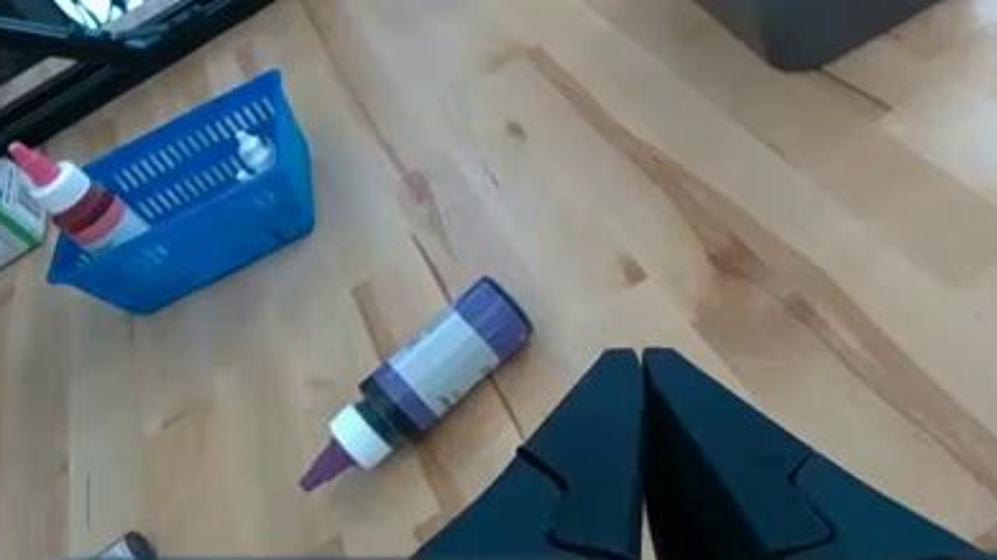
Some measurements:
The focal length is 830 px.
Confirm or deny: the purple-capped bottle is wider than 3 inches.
No.

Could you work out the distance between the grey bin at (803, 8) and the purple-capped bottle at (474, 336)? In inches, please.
8.9 inches.

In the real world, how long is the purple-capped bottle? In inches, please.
4.7 inches.

